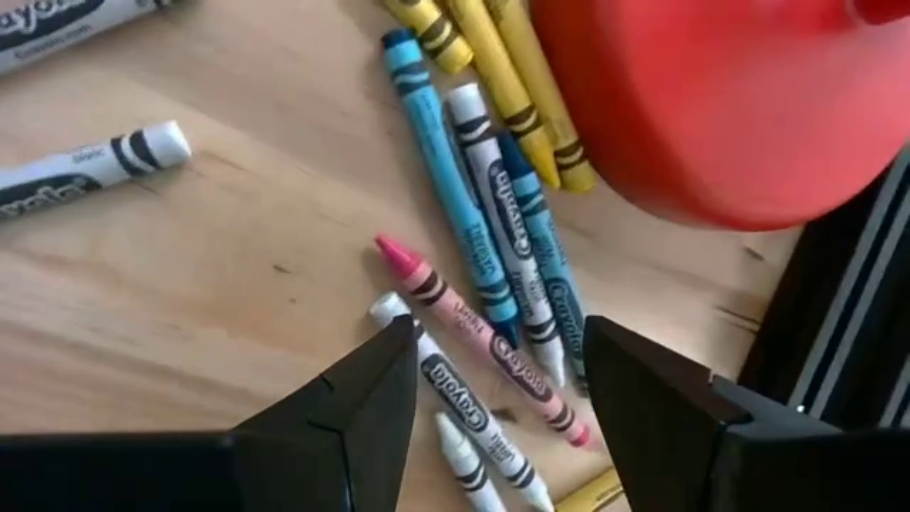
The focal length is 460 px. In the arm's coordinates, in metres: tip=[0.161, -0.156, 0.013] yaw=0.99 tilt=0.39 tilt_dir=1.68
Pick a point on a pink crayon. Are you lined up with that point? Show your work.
Pink crayon: pixel (477, 334)
Where the gripper would land: (476, 311)
Gap right in the picture ≈ 0.000 m
Gap up in the picture ≈ -0.007 m
Picture right, in the arm's axes = (cos(yaw), sin(yaw)) = (cos(0.99), sin(0.99)) = (0.549, 0.836)
Picture up, in the arm's axes = (-sin(yaw), cos(yaw)) = (-0.836, 0.549)
Move = gap right * picture right + gap up * picture up = 0.000 * (0.549, 0.836) + (-0.007) * (-0.836, 0.549) = (0.006, -0.004) m
New position = tip + move = (0.161, -0.156) + (0.006, -0.004) = (0.167, -0.160) m
Length of the move = sqrt(0.006^2 + (-0.004)^2) = 0.007 m
Lined up (within 0.02 m)? 0.007 < 0.02, so yes
